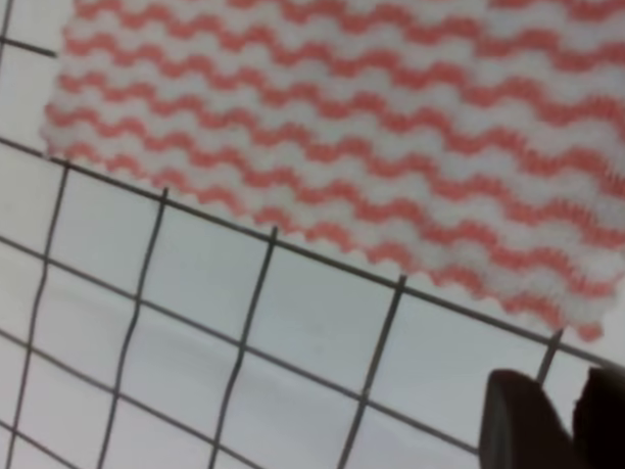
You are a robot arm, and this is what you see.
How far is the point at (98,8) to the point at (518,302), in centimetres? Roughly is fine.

19

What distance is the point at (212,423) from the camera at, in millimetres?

235

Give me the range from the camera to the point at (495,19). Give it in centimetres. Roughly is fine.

19

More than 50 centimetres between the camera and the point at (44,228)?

nope

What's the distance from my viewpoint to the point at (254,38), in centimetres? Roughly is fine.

22

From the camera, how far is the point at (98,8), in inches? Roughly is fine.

9

